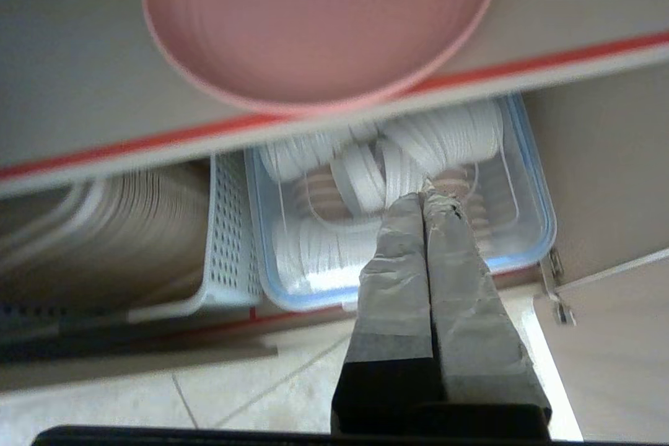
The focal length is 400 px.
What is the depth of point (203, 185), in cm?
48.5
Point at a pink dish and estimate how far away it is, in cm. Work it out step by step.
Pixel: (287, 56)
Edges: (165, 57), (450, 57)
Size in pixels = 450 - 165 = 285 px
Physical size ≈ 14.9 cm
Distance = focal length * physical size / size in pixels = 400 * 14.9 / 285 = 20.9 cm
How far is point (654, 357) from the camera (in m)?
0.325
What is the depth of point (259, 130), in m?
0.228
